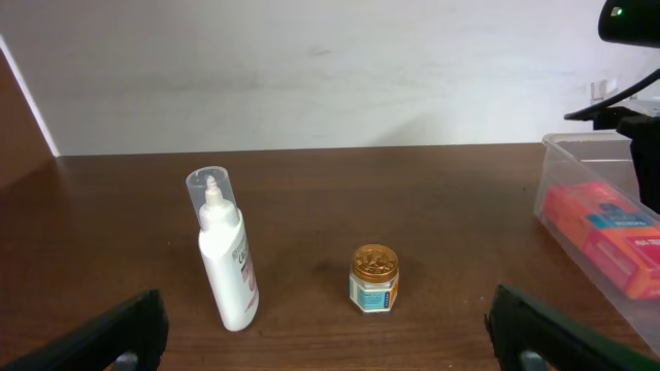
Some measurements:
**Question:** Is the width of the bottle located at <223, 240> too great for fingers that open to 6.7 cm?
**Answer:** No

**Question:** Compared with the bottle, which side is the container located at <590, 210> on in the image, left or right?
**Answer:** Right

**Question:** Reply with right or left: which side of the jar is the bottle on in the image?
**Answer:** Left

